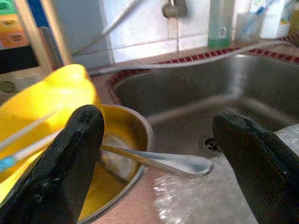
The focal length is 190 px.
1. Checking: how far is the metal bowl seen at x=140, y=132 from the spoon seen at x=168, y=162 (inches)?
That's roughly 2.5 in.
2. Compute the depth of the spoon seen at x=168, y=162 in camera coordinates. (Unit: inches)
5.2 in from the camera.
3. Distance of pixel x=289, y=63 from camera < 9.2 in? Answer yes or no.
no
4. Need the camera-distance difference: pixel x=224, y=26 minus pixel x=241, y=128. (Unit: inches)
Looks like 16.1 in.
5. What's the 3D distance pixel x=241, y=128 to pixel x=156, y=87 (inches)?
~15.1 in
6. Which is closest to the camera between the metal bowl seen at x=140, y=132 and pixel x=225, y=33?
Closer: the metal bowl seen at x=140, y=132
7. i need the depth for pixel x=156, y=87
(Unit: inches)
Somewhere near 18.0 in.
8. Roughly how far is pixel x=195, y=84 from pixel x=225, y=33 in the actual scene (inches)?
Around 6.3 in.
